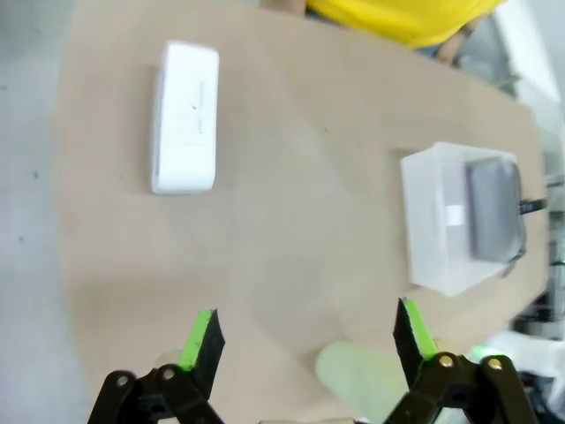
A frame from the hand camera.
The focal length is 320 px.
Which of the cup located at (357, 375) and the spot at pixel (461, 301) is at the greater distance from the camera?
The spot at pixel (461, 301)
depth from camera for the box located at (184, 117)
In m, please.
0.247 m
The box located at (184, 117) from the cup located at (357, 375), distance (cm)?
31.1 cm
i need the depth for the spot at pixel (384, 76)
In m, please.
0.451 m
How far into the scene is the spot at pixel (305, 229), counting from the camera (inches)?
15.0 in
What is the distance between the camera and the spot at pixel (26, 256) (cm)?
24.6 cm
